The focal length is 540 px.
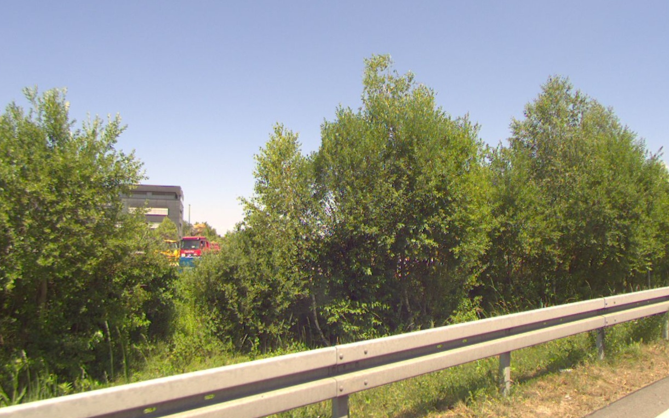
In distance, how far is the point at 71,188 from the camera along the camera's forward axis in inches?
414

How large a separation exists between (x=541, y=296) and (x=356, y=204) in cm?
1298

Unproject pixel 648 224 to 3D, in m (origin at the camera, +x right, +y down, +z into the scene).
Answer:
(13.62, 0.68, 24.30)

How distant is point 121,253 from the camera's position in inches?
540

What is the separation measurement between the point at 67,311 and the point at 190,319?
12.3 feet

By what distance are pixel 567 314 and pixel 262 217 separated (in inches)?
626

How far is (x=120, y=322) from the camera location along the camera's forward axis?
42.4 feet

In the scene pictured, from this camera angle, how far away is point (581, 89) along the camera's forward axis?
25351 mm

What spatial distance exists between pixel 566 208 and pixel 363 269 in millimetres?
10381

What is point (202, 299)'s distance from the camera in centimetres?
1640

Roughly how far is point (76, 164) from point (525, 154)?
18052 mm

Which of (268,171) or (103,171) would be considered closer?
(103,171)

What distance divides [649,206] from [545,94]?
714 centimetres

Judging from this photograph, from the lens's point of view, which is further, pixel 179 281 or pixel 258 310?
pixel 258 310

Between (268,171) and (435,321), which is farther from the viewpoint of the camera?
(435,321)

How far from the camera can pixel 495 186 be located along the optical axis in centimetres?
2346

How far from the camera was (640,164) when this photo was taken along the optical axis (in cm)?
2441

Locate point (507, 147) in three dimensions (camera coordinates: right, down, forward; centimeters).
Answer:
(744, -254, 2399)

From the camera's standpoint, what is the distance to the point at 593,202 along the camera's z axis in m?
22.9

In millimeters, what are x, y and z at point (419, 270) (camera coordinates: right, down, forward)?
(3021, 2120, 19489)

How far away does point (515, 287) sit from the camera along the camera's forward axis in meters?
24.2

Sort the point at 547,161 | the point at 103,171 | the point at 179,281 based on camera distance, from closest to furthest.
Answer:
the point at 103,171
the point at 179,281
the point at 547,161

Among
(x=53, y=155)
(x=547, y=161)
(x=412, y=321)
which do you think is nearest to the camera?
(x=53, y=155)
